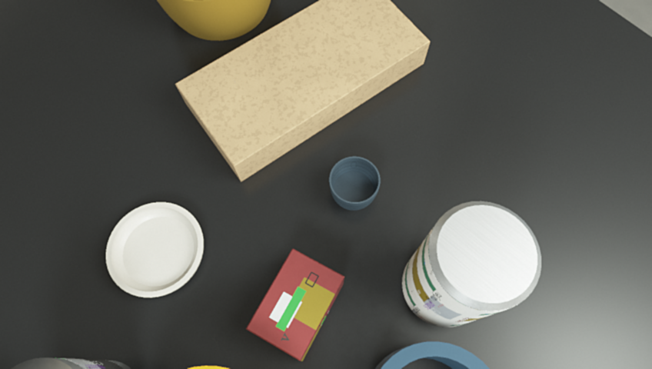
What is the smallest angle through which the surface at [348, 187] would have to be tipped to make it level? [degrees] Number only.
0
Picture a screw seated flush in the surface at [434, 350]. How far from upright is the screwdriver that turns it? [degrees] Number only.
0
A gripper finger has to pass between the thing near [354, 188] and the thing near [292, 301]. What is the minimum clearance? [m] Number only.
0.055
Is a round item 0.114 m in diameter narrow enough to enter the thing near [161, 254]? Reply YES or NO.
NO
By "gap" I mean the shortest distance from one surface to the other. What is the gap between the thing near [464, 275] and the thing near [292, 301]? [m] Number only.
0.048
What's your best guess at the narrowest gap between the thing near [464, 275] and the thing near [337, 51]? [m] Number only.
0.142
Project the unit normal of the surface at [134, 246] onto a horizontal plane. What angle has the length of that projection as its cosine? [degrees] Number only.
90
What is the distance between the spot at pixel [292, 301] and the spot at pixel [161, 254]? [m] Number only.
0.126
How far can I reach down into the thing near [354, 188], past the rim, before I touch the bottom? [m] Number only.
0.025
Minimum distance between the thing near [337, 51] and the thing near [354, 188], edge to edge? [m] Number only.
0.045
